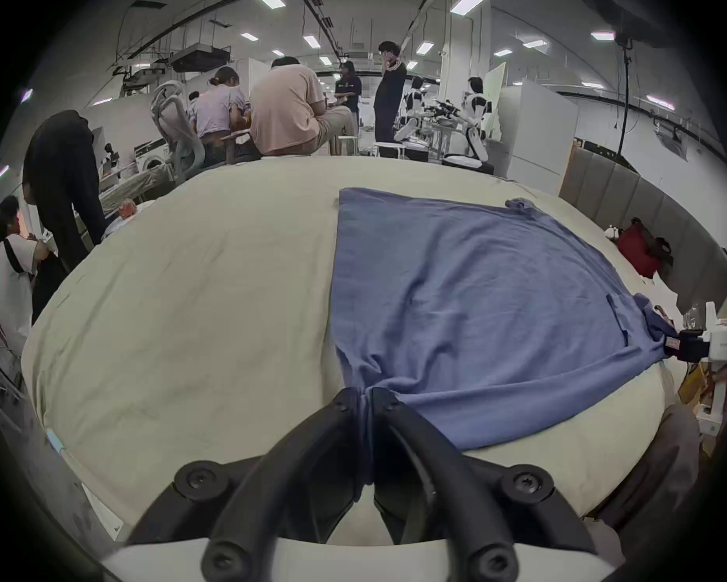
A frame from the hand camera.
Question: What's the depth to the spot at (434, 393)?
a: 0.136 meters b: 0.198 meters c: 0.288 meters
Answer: a: 0.136 meters

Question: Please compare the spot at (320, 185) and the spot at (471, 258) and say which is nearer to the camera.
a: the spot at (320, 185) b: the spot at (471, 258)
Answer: b: the spot at (471, 258)

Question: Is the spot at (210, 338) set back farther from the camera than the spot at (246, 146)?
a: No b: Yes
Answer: a: No

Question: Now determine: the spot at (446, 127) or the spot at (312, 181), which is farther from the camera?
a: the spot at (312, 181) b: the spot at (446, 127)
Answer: b: the spot at (446, 127)

